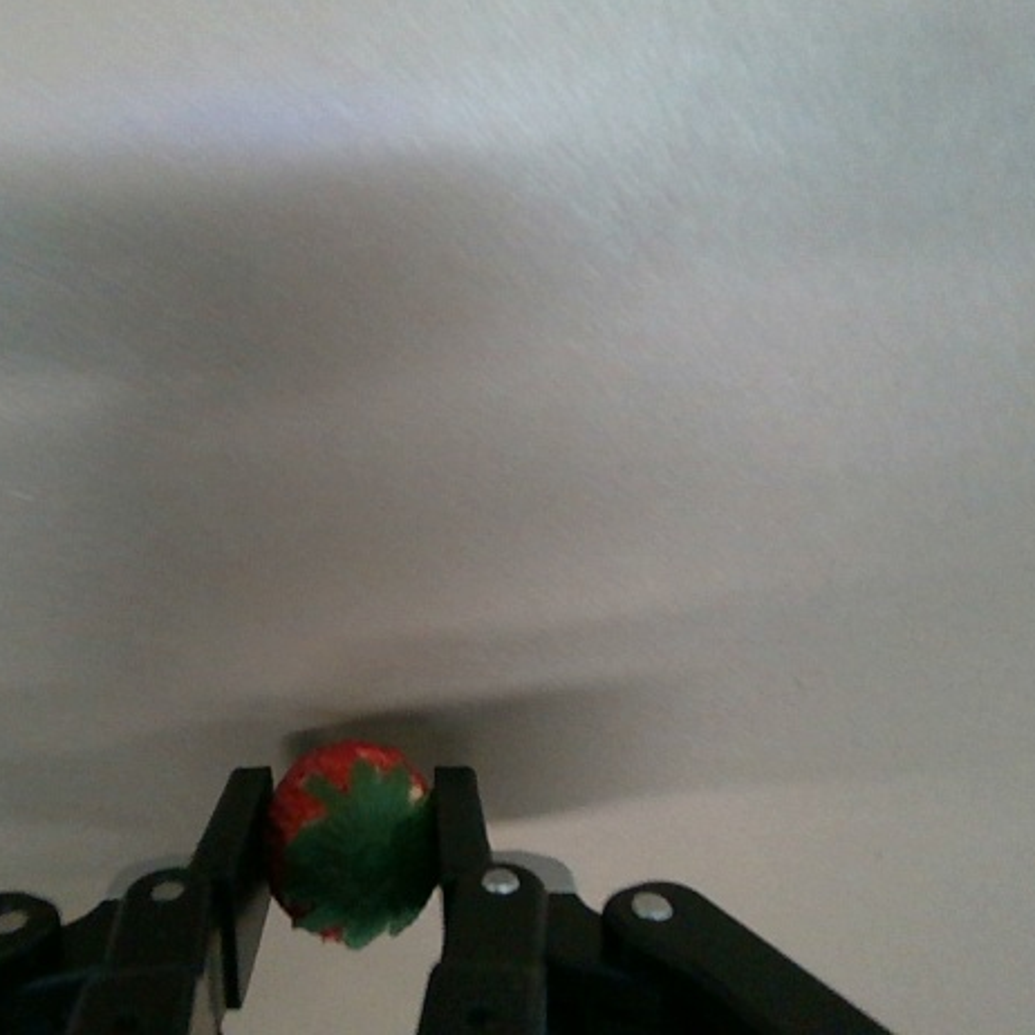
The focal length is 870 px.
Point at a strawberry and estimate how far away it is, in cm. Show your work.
Pixel: (348, 827)
Edge pixels: (351, 742), (351, 946)
Size in pixels = 946 - 742 = 204 px
Physical size ≈ 3.2 cm
Distance from the camera = focal length · physical size / size in pixels = 870 · 3.2 / 204 = 13.6 cm
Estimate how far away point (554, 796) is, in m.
0.167
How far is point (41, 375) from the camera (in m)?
0.136
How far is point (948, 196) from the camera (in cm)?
13.0
